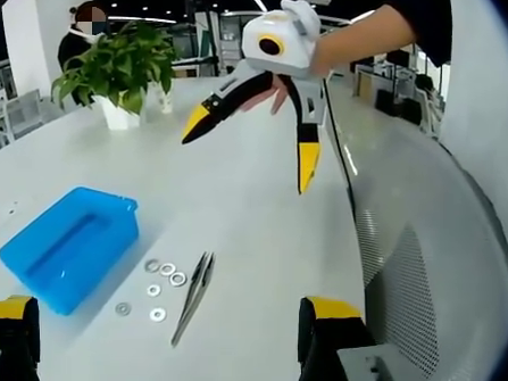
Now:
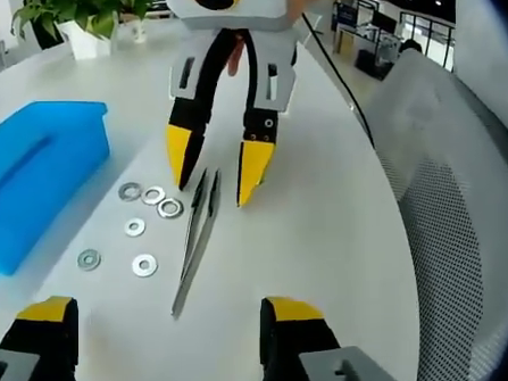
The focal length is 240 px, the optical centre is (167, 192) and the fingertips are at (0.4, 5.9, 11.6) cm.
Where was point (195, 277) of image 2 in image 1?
[189, 323]
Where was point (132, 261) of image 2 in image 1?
[150, 311]
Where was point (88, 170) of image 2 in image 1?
[123, 247]
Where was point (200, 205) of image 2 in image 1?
[198, 278]
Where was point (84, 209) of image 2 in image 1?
[120, 276]
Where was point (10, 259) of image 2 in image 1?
[68, 303]
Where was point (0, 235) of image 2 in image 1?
[60, 285]
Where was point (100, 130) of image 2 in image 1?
[132, 219]
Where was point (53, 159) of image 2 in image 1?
[98, 236]
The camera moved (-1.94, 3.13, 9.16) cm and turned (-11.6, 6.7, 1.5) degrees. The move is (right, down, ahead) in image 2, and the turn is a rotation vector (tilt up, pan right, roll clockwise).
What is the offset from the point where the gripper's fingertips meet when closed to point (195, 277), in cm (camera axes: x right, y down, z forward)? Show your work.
Same point in image 1: (189, 323)
Lens distortion: too large to triangulate
Depth: about 13.9 cm
Right of the camera: about 1.7 cm
Down from the camera: about 5.2 cm
Offset = (right, down, depth) - fingertips = (1.7, 5.2, 13.9) - (0.4, 5.9, 11.6) = (1.3, -0.7, 2.3) cm
Between the fingers? no
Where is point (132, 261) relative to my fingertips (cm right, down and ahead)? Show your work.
Same point in image 1: (150, 311)
Lens distortion: too large to triangulate
Depth: about 15.0 cm
Right of the camera = (x - centre x) * depth / focal length = (132 - 167) * 15.0 / 240 = -2.2 cm
Down from the camera = (y - centre y) * depth / focal length = (261 - 192) * 15.0 / 240 = 4.3 cm
Offset = (right, down, depth) - fingertips = (-2.2, 4.3, 15.0) - (0.4, 5.9, 11.6) = (-2.6, -1.6, 3.4) cm
Between the fingers? no
